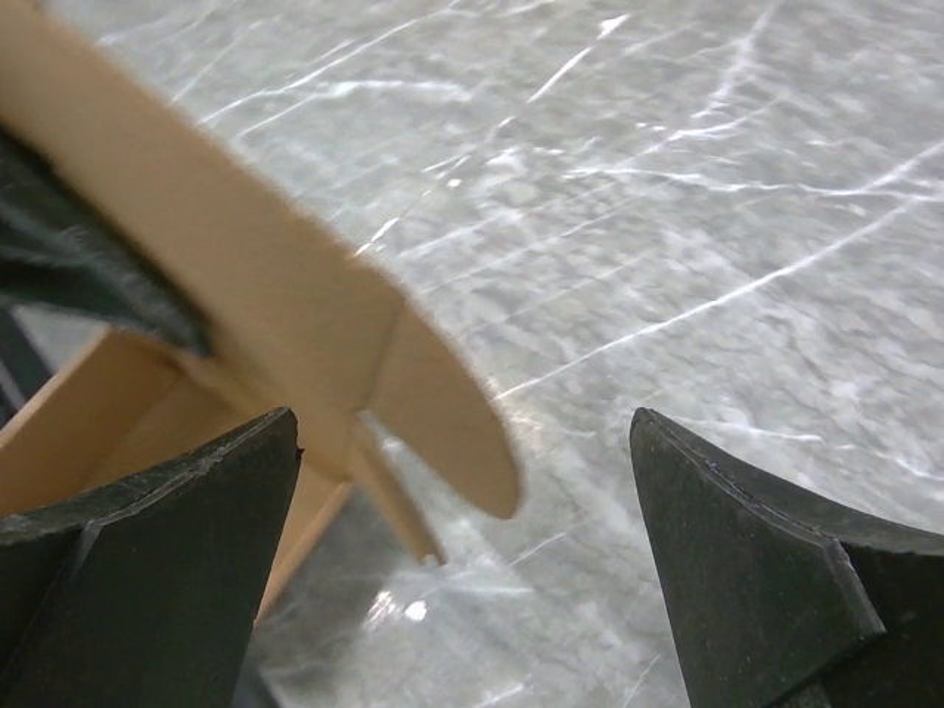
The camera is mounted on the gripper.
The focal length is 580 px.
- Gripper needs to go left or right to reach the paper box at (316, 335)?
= left
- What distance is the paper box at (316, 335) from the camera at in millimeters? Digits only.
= 125
